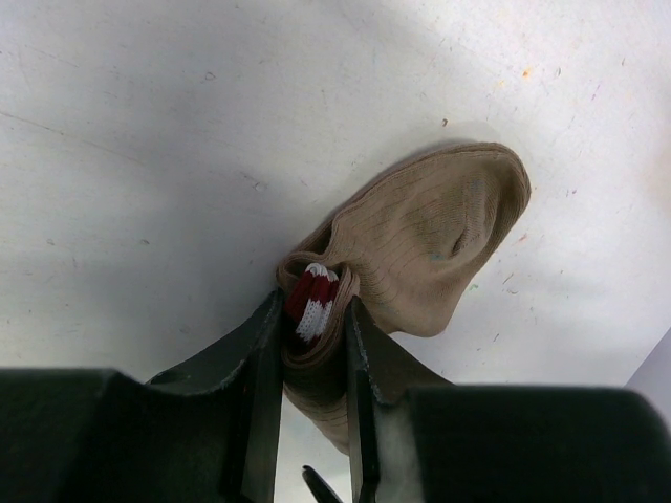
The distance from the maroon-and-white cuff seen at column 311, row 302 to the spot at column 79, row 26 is 9 cm.
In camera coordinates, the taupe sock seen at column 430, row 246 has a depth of 17 cm.
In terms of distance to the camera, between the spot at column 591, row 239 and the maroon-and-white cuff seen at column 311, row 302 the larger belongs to the spot at column 591, row 239.
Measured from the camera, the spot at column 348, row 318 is 12 cm away.
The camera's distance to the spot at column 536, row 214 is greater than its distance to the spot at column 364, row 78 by 9 cm.
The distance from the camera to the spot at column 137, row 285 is 12 cm.
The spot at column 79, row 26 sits 9 cm from the camera.
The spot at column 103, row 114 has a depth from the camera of 10 cm.
